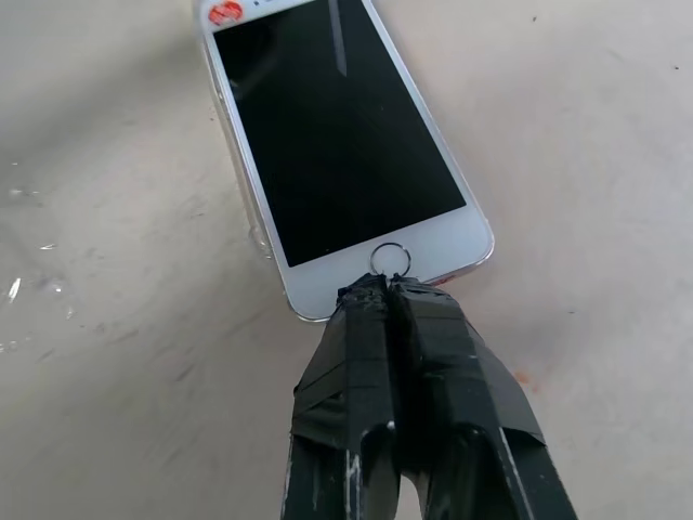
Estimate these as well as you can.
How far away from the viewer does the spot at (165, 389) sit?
11.6 cm.

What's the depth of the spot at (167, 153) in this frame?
13.6 cm.

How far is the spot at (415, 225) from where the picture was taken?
12.1 cm.

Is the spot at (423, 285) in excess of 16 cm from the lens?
No.

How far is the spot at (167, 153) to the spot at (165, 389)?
7.3 cm.

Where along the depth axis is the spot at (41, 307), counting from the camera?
12.3 cm.

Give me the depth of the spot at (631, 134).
13.3 cm.

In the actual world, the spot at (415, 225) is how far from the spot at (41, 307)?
11.0 cm.

